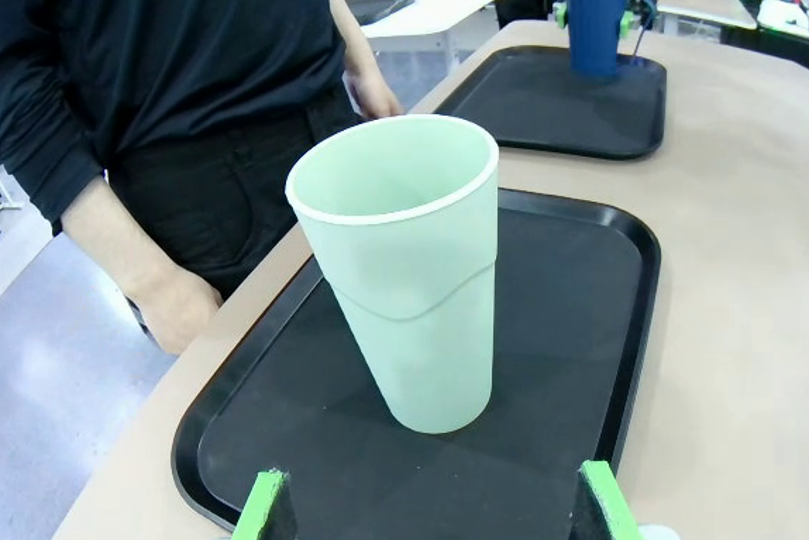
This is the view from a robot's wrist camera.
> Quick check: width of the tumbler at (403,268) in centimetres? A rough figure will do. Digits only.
7
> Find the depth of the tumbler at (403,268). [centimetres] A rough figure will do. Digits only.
19
